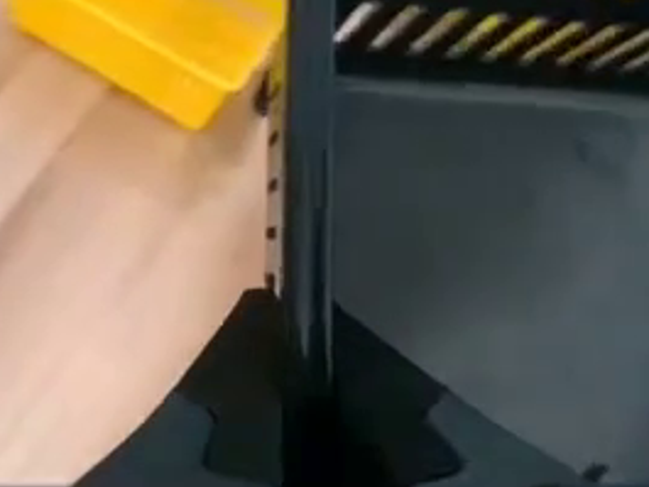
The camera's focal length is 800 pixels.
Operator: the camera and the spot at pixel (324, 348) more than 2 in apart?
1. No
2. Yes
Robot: 2.
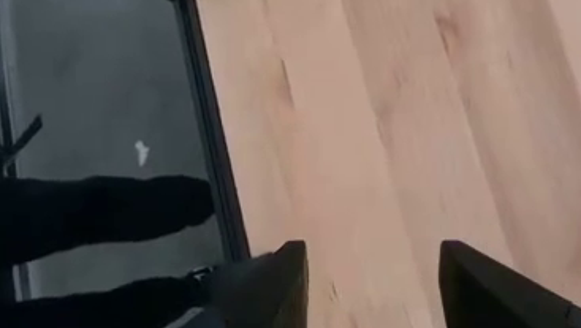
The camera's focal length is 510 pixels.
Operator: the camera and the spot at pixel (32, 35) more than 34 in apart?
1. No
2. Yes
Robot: 2.
